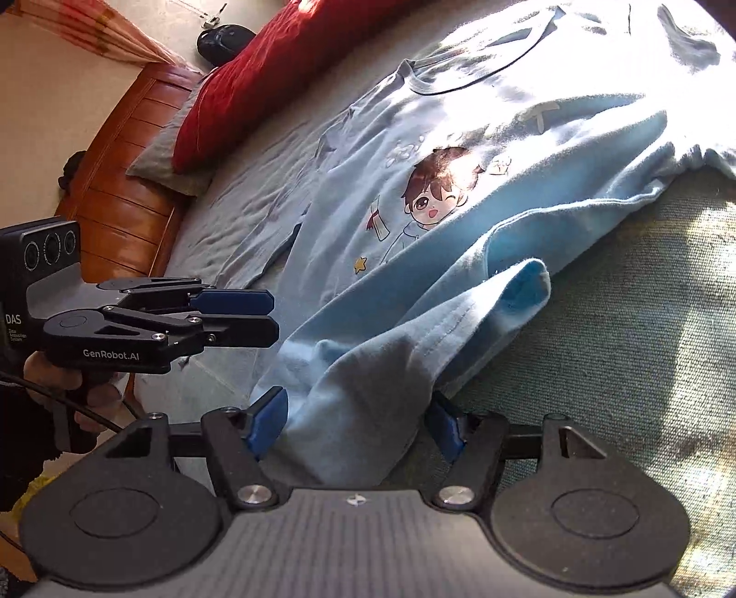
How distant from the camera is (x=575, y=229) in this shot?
12.4 cm

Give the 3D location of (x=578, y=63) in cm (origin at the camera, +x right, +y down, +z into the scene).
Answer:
(15.4, -17.5, 14.9)

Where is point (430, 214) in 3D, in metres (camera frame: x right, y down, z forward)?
(0.050, -0.068, 0.219)

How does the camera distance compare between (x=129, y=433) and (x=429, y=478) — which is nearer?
(x=129, y=433)

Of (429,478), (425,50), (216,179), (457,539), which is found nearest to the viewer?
(457,539)

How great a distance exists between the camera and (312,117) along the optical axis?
1.667ft

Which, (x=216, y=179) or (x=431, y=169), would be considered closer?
(x=431, y=169)

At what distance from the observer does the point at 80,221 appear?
97.5cm

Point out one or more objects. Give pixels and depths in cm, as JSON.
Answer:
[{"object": "grey-green bed cover", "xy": [620, 345], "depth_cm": 11.1}, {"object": "wooden headboard", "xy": [120, 207], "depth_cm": 107.1}, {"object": "shirt", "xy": [528, 193], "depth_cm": 14.6}]

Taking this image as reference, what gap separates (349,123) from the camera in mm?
362

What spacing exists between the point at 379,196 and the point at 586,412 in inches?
8.62

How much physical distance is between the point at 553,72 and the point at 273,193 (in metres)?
0.427

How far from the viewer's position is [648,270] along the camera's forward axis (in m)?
0.107

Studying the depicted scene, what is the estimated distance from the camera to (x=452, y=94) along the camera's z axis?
24.6 centimetres

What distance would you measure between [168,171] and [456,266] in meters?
1.333

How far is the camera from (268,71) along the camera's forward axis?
0.585m

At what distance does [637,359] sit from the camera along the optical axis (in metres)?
0.104

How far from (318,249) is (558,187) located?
0.213 m
